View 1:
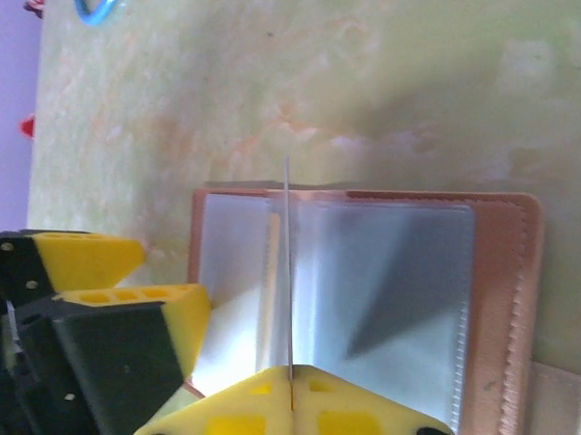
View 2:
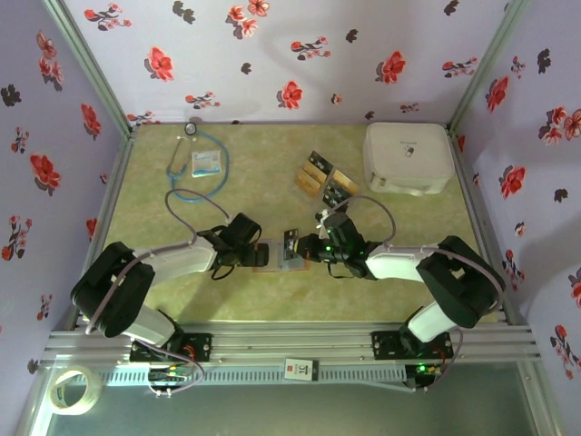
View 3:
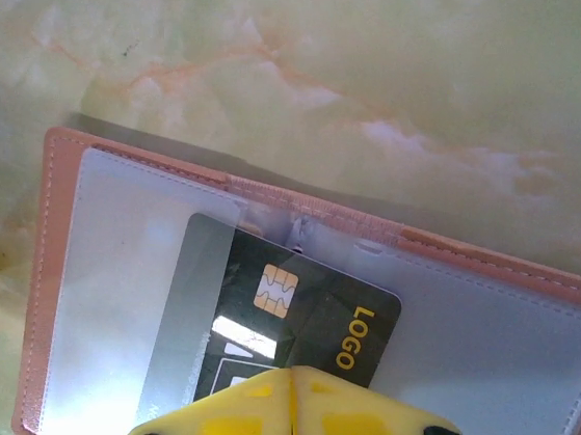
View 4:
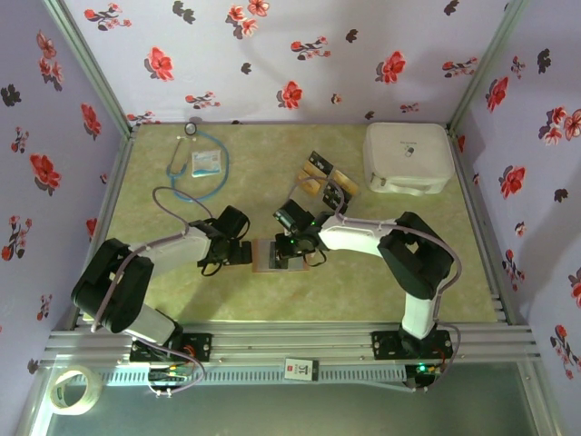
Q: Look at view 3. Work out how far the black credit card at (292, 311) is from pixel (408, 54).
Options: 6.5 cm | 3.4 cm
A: 6.5 cm
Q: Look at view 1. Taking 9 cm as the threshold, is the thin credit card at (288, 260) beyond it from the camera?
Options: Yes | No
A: Yes
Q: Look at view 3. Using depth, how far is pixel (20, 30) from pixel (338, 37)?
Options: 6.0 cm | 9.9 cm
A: 9.9 cm
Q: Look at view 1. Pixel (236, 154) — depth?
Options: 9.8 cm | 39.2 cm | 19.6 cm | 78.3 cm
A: 19.6 cm
